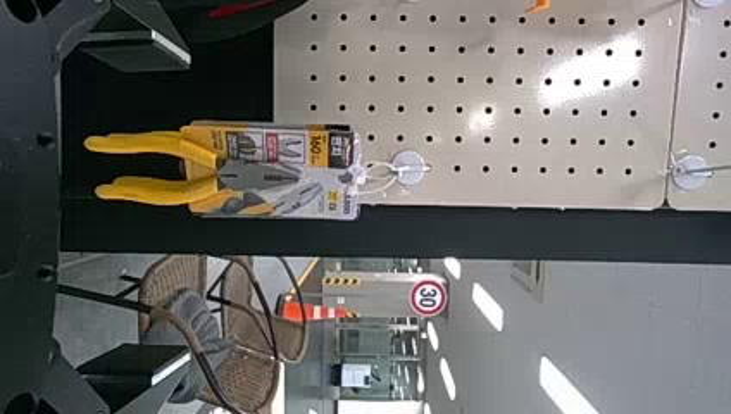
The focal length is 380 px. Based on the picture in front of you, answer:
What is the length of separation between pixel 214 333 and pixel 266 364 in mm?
257

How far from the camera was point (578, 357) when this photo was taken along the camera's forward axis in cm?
308.1

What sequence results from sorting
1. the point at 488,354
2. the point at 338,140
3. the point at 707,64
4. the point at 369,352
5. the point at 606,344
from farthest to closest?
the point at 369,352, the point at 488,354, the point at 606,344, the point at 707,64, the point at 338,140

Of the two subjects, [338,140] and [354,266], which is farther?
[354,266]

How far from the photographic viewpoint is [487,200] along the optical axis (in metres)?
0.383

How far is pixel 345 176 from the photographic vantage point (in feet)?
0.967

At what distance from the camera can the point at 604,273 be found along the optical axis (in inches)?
118.82

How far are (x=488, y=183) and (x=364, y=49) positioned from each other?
0.183 metres

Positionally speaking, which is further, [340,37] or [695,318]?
[695,318]

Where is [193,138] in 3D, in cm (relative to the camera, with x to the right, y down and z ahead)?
(-13.5, -5.1, 28.4)

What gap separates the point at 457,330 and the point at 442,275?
730 millimetres

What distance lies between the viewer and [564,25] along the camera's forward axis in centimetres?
36.5

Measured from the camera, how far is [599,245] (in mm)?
423

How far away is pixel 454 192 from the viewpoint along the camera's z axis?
1.254ft

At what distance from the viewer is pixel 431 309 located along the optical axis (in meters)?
4.711

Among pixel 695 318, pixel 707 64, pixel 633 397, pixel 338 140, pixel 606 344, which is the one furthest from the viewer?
pixel 606 344

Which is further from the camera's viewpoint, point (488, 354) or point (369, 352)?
point (369, 352)

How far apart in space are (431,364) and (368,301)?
1.146 metres

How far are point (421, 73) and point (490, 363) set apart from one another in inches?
166.49

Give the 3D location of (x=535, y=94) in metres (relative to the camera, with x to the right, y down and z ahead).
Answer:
(0.163, -0.111, 0.372)

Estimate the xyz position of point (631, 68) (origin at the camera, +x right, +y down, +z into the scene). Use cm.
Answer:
(25.8, -13.6, 36.8)

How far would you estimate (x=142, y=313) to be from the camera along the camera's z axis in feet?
3.461

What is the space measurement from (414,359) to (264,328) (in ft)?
11.728
